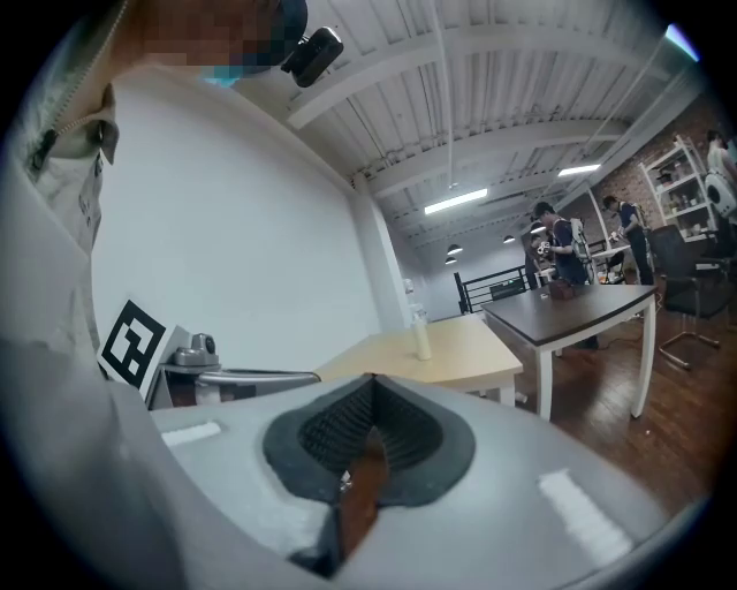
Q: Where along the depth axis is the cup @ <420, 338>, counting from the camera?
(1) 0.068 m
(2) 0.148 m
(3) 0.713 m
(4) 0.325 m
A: 3
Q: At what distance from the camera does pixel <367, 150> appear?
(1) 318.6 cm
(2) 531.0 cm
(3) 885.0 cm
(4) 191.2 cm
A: 4
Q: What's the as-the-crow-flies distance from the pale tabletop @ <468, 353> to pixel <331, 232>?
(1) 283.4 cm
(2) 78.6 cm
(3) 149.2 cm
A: 3
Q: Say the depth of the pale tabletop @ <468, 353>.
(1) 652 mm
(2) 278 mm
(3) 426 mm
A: 1
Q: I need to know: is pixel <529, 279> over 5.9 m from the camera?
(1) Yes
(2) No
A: 2
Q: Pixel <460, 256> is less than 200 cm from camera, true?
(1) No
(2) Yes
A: 1
